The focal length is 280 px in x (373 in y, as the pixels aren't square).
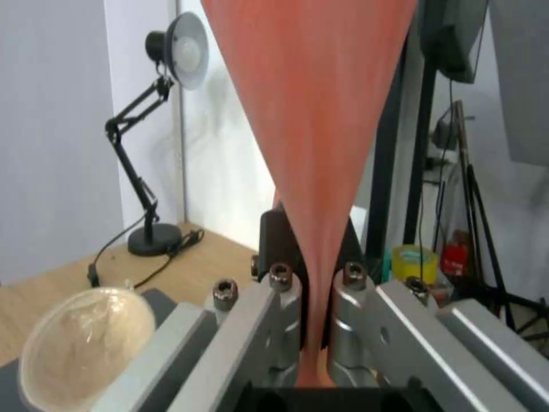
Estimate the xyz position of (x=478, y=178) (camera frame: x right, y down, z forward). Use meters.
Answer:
(1.664, -0.173, 2.293)

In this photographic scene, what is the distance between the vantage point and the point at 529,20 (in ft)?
3.88

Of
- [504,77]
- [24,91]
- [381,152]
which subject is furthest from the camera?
[504,77]

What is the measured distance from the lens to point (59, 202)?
1015mm

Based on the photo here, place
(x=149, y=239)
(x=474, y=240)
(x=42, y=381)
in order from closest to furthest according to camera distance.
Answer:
(x=42, y=381) → (x=149, y=239) → (x=474, y=240)

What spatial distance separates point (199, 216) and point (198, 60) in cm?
41.0

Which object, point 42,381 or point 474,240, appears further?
point 474,240

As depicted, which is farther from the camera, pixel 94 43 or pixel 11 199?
pixel 94 43

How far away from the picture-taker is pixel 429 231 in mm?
1582

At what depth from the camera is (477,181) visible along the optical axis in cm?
230.2

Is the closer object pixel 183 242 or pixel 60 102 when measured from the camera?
pixel 183 242

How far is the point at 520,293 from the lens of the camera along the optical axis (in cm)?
222.2

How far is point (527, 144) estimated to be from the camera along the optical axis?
138.8cm

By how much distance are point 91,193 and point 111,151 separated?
146 millimetres

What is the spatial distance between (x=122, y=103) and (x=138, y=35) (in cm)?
22.8

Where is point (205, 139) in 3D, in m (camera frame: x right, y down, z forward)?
(-0.225, -0.158, 0.878)

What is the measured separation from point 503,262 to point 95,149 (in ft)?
9.43

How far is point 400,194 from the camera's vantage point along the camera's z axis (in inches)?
44.19

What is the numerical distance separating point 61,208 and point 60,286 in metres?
0.53

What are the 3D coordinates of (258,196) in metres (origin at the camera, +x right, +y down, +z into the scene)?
(-0.052, -0.020, 0.773)

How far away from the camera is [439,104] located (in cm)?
221.6

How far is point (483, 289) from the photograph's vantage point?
193.7 centimetres

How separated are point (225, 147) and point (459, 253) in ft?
7.04
